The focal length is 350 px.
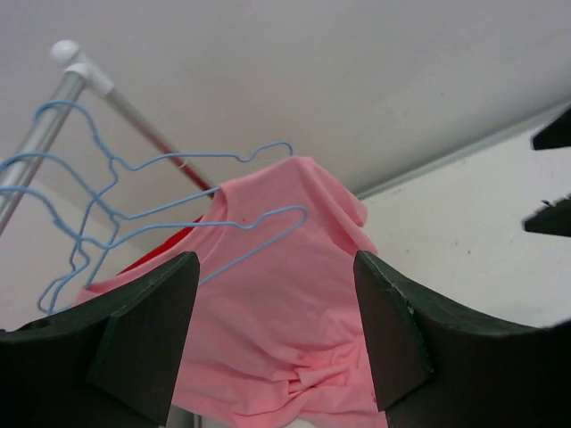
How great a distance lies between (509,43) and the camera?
632 millimetres

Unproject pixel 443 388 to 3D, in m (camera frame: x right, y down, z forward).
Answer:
(0.030, 0.032, 0.066)

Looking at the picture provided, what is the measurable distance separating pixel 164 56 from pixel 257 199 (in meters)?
0.315

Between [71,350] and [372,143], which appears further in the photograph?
[372,143]

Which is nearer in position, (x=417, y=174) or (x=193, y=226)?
(x=193, y=226)

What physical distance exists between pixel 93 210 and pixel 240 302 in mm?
465

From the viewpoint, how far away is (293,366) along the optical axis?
597 millimetres

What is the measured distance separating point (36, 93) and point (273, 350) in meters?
0.568

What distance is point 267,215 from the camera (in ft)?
1.423

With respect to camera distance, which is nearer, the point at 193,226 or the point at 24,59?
the point at 193,226

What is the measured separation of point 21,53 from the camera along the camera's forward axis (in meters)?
0.514

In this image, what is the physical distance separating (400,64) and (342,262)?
1.240ft

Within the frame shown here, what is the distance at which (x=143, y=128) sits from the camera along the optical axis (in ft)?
1.402

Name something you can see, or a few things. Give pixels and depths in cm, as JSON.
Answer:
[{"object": "pink t-shirt", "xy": [277, 313], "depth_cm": 53.6}, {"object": "metal rail", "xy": [36, 160], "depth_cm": 28.9}]

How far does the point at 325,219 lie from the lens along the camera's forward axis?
490mm

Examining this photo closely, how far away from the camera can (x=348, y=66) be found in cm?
61.4

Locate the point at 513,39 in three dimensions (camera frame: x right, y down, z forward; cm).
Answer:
(41.1, -32.6, 62.7)

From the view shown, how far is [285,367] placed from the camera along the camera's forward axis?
0.594 m
